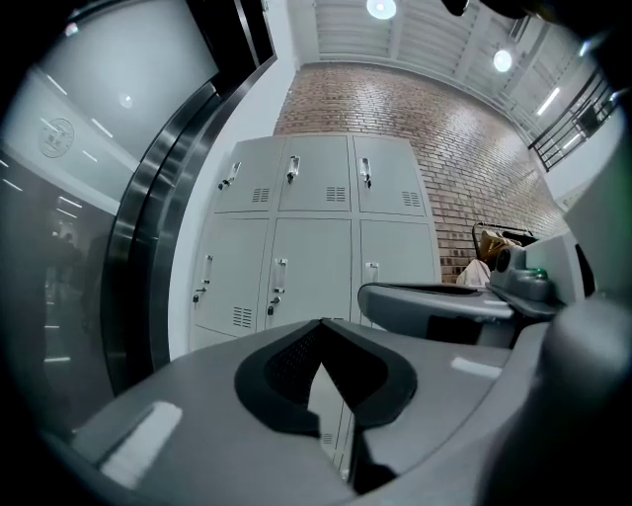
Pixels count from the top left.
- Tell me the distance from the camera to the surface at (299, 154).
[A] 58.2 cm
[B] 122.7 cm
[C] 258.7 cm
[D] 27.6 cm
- [A] 58.2 cm
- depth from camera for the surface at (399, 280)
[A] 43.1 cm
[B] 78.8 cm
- [A] 43.1 cm
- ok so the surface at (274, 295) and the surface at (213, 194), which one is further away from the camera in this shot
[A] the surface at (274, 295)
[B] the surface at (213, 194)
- [B] the surface at (213, 194)
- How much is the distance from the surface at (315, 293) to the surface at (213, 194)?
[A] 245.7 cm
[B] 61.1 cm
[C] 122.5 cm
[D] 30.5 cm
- [B] 61.1 cm
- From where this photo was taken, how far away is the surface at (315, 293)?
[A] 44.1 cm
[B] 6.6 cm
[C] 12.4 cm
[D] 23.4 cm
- [A] 44.1 cm
